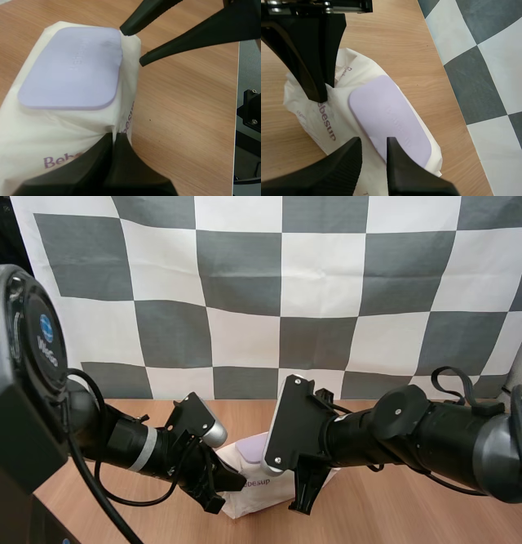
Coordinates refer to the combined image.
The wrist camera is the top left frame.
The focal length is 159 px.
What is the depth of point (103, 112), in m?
0.111
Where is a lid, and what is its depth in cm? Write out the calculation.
Position in the image: (73, 69)
Edge pixels: (32, 67), (119, 69)
Apparent size = √((119 − 32)² + (69 − 67)²) = 87 px
Real size ≈ 7.2 cm
Distance = focal length × real size / apparent size = 159 × 7.2 / 87 = 13.2 cm
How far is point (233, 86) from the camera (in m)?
0.290
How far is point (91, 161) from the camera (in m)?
0.077
